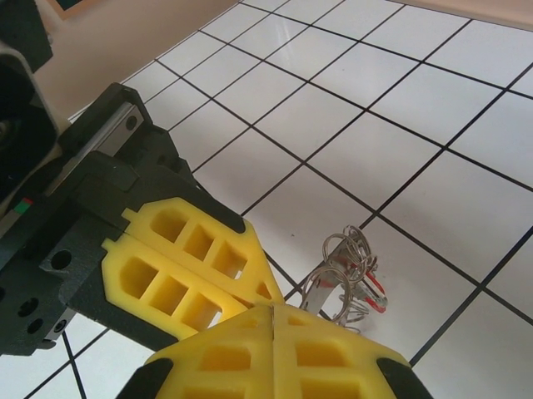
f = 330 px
Operator: how far do the fingers have to go forward to get to the white tile at (x=461, y=209)
(Unit: inches)
Robot: around 7.2 in
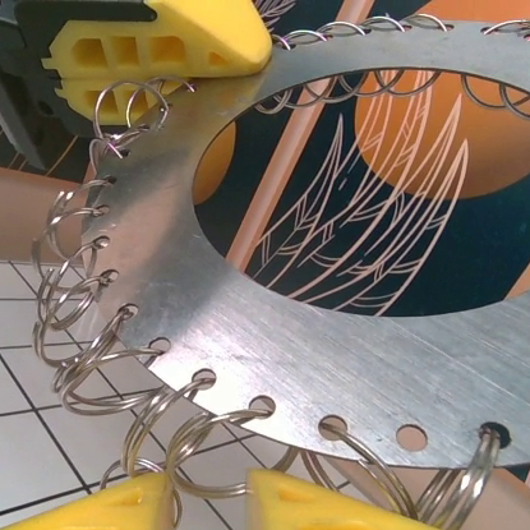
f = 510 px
Operator: how far do the fingers have to go forward to get to the white tile at (x=3, y=462)
(Unit: inches)
Robot: around 9.4 in
